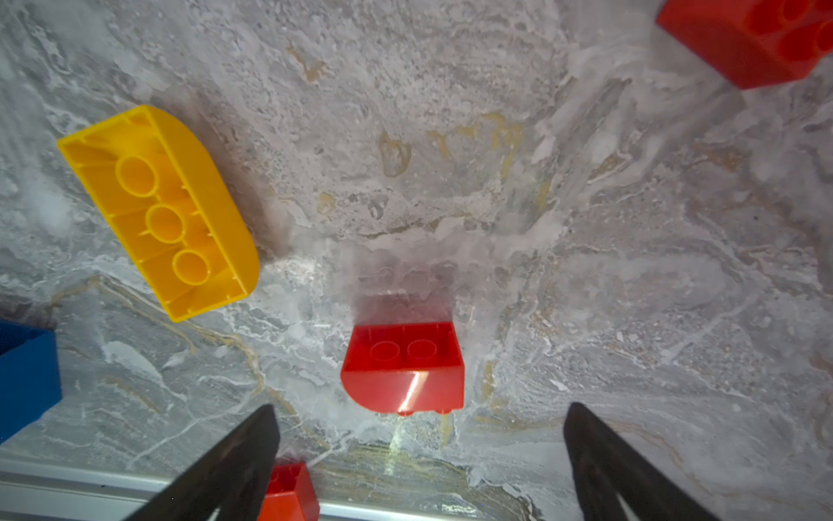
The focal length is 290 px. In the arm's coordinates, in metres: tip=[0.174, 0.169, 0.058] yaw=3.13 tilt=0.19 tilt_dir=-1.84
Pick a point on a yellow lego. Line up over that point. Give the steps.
Yellow lego: pixel (145, 170)
Where the gripper would land: (415, 379)
Offset right in the image ≈ -0.092 m
Offset up in the image ≈ 0.073 m
Image right, in the arm's axes = (cos(yaw), sin(yaw)) = (cos(3.13), sin(3.13)) = (-1.000, 0.012)
Image up, in the arm's axes = (-sin(yaw), cos(yaw)) = (-0.012, -1.000)
Move = offset right * image right + offset up * image up = -0.092 * (-1.000, 0.012) + 0.073 * (-0.012, -1.000) = (0.091, -0.074) m
New position = tip + move = (0.174, 0.169) + (0.091, -0.074) = (0.265, 0.095) m
Length of the move = sqrt(0.091^2 + (-0.074)^2) = 0.117 m
Lined up to begin with (within 0.02 m)? 0.117 >= 0.02, so no
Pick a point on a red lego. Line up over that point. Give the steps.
Red lego: pixel (753, 58)
Where the gripper would land: (415, 379)
Offset right in the image ≈ 0.119 m
Offset up in the image ≈ 0.108 m
Image right, in the arm's axes = (cos(yaw), sin(yaw)) = (cos(3.13), sin(3.13)) = (-1.000, 0.012)
Image up, in the arm's axes = (-sin(yaw), cos(yaw)) = (-0.012, -1.000)
Move = offset right * image right + offset up * image up = 0.119 * (-1.000, 0.012) + 0.108 * (-0.012, -1.000) = (-0.120, -0.107) m
New position = tip + move = (0.174, 0.169) + (-0.120, -0.107) = (0.054, 0.062) m
Length of the move = sqrt((-0.120)^2 + (-0.107)^2) = 0.161 m
Lined up to begin with (within 0.02 m)? 0.161 >= 0.02, so no
